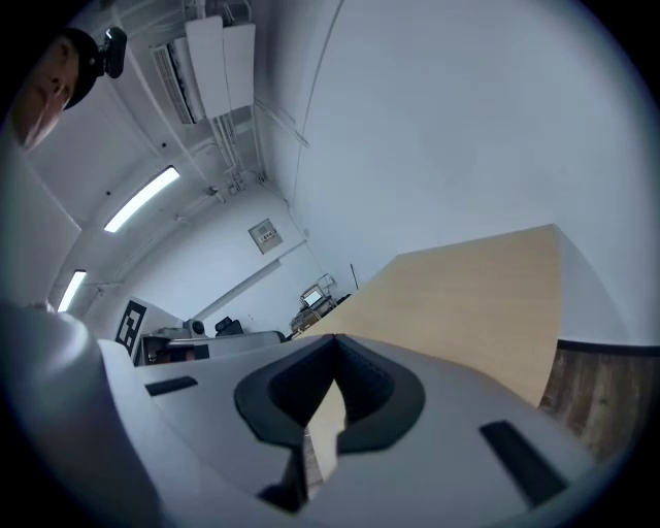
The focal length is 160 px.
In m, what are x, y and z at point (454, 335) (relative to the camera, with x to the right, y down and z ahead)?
(0.313, 0.188, 0.315)

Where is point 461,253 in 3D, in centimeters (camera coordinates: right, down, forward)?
(59.9, -4.2, 59.8)

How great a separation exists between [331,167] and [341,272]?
5.401 feet

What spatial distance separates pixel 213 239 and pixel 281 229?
1337 mm

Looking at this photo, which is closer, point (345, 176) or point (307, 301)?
point (345, 176)

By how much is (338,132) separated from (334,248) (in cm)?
144.4

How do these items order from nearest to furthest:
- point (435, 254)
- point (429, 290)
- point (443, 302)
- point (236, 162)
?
1. point (443, 302)
2. point (429, 290)
3. point (435, 254)
4. point (236, 162)

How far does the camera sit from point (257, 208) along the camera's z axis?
2.818 metres

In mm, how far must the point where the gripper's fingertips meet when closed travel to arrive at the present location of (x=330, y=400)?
429

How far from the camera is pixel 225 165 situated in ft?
6.401

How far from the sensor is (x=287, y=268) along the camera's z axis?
294.3cm

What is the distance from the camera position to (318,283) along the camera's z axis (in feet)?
10.071

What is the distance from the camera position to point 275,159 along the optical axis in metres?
1.986

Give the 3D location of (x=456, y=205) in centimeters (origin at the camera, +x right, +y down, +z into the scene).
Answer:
(58.8, -26.8, 59.7)

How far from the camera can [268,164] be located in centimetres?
230.2

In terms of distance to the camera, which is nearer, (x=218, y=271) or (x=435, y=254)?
(x=435, y=254)

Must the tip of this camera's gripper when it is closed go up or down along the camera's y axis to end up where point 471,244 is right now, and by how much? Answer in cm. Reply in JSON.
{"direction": "up", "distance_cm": 13.4}

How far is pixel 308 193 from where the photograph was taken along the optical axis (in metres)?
1.828

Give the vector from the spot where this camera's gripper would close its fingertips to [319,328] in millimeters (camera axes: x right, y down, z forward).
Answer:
(-67, 333, 757)

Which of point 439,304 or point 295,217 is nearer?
point 439,304

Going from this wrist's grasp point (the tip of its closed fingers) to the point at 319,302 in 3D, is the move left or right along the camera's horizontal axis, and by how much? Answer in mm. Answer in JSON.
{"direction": "left", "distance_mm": 223}

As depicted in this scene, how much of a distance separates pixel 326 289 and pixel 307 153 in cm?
238.6

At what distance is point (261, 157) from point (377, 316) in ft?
9.367

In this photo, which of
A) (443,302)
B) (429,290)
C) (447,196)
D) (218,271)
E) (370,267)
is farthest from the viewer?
(218,271)

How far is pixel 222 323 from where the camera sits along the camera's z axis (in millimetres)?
2408

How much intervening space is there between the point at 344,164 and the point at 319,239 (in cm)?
149.4

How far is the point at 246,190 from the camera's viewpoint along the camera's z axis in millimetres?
2760
